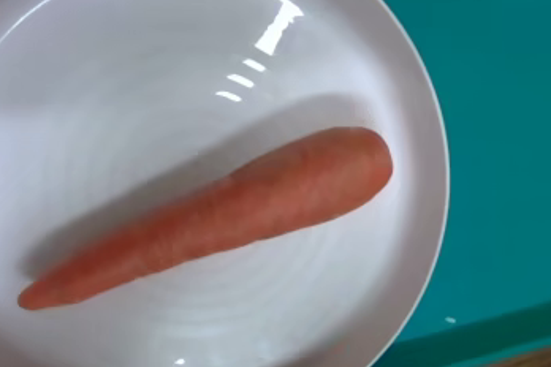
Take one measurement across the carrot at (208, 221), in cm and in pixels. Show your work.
Physical size ≈ 13.6 cm
Edge pixels: (20, 297), (387, 150)
Size in pixels = sqrt((387 - 20)^2 + (297 - 150)^2) = 395 px
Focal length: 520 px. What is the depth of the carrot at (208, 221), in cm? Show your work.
Distance = focal length * physical size / size in pixels = 520 * 13.6 / 395 = 17.9 cm
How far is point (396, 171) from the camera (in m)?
0.207
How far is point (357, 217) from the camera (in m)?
0.209
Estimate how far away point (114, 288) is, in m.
0.192
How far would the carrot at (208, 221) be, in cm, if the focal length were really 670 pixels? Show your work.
Distance = focal length * physical size / size in pixels = 670 * 13.6 / 395 = 23.1 cm
